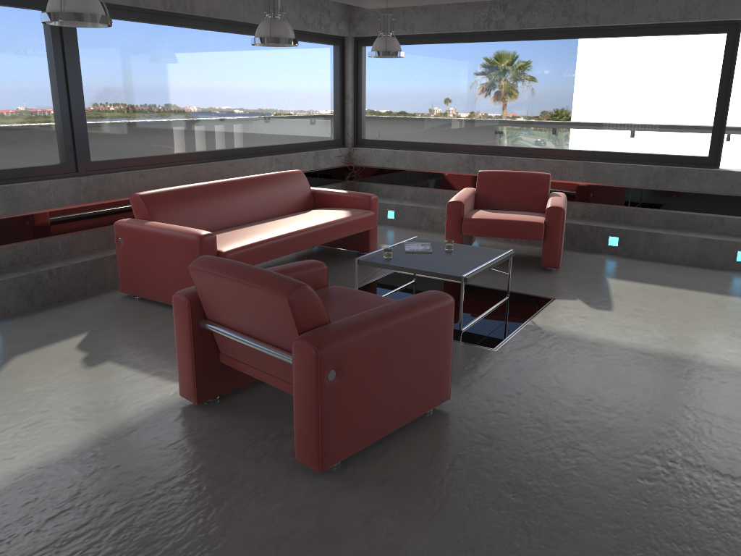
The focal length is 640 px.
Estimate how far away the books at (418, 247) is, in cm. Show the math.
Edge pixels: (404, 247), (431, 248)
Actual span ≈ 23.6 cm
Span in the image = √((431 - 404)² + (248 - 247)²) = 27 px
Depth = focal length · actual span / span in the image = 640 · 23.6 / 27 = 559.4 cm
